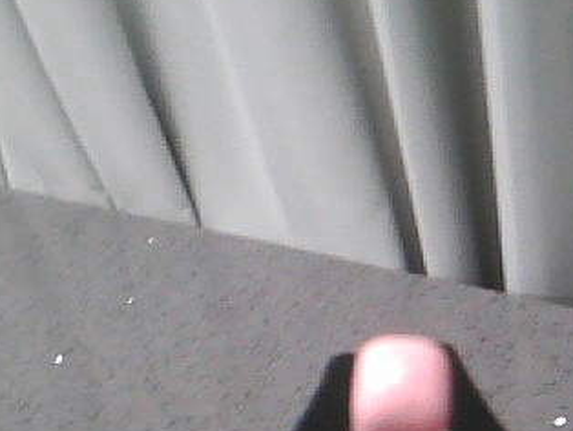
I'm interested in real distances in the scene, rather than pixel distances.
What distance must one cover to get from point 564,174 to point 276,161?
214mm

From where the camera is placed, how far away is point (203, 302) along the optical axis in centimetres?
68.7

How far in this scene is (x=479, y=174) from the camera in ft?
2.05

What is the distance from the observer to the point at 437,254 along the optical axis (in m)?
0.65

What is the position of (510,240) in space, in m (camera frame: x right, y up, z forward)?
(0.155, -0.018, 0.614)

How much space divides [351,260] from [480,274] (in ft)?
0.33

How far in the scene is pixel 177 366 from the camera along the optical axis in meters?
0.63

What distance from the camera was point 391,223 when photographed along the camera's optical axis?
2.194ft

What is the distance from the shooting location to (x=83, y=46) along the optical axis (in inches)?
27.96

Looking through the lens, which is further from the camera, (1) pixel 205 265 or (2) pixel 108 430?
(1) pixel 205 265

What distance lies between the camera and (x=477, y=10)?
1.827ft

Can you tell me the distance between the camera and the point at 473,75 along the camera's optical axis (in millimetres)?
585

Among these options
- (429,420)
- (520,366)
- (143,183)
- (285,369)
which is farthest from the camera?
(143,183)

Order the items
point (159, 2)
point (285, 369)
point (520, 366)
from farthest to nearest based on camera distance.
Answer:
1. point (159, 2)
2. point (285, 369)
3. point (520, 366)

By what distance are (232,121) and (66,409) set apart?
0.23 m

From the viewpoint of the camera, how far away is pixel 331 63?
604 mm

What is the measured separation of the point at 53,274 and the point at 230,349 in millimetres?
202

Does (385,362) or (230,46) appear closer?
(385,362)

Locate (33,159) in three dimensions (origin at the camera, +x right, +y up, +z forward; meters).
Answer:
(-0.229, 0.052, 0.855)

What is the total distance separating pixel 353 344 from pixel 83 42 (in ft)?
1.03

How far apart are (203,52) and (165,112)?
0.302 feet

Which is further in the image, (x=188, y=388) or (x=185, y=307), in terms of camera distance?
(x=185, y=307)

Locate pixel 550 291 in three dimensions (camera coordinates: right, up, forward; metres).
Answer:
(0.187, -0.054, 0.627)
